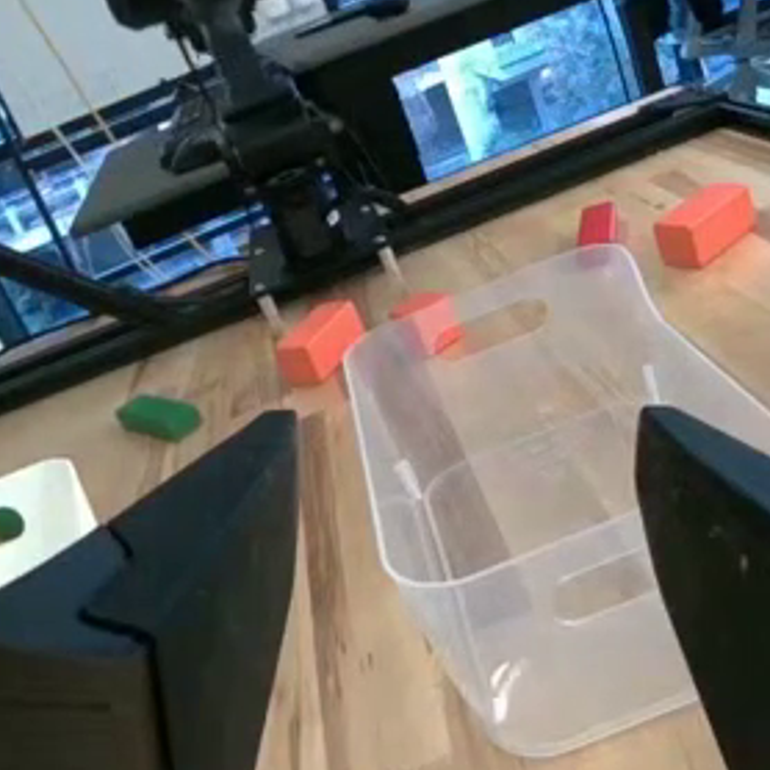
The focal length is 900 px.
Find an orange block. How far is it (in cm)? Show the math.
Pixel: (713, 217)
Edge pixels: (662, 255), (748, 195)
Span in pixels = √((748 − 662)² + (255 − 195)²) = 105 px
Real span ≈ 6.9 cm
Depth = focal length × real span / span in pixels = 900 × 6.9 / 105 = 59.1 cm
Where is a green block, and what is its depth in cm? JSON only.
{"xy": [164, 416], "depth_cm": 59.8}
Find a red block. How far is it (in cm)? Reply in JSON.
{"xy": [602, 220], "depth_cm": 63.9}
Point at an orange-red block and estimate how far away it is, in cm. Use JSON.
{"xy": [427, 311], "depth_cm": 43.2}
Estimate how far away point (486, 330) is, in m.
0.455
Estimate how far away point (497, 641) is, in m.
0.261
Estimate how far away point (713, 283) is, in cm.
52.4
